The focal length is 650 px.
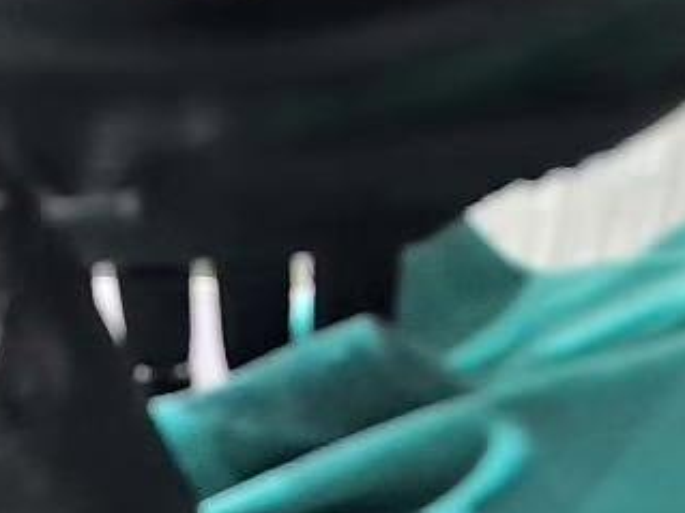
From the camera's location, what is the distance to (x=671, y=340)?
0.301 feet

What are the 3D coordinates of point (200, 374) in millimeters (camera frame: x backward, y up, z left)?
(-125, -23, 28)

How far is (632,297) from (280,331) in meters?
0.06

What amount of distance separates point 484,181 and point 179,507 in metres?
0.04

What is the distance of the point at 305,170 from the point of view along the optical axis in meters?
0.06

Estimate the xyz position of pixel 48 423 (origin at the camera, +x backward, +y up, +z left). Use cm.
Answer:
(-5.0, -1.4, 2.4)

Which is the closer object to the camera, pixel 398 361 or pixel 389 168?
pixel 389 168

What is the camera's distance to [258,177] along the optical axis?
0.06m

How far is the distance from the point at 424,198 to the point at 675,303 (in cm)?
5.4

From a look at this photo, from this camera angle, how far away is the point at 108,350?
57 millimetres

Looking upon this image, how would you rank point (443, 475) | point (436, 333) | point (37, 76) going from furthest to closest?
point (436, 333) > point (443, 475) > point (37, 76)

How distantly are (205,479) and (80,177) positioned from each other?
47mm

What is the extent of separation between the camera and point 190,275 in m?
0.11

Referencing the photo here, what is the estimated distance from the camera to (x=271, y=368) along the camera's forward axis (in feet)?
0.30

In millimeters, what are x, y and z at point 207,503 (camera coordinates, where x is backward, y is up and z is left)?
(-79, -32, 17)

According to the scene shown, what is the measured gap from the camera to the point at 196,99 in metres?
0.06

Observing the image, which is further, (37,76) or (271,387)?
(271,387)

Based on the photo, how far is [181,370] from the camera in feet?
0.41

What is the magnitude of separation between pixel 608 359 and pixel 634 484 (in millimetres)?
16

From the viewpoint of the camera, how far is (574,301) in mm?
117

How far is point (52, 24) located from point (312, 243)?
0.04 m

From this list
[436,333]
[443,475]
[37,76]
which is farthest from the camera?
[436,333]

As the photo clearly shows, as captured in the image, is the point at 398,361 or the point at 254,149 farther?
the point at 398,361
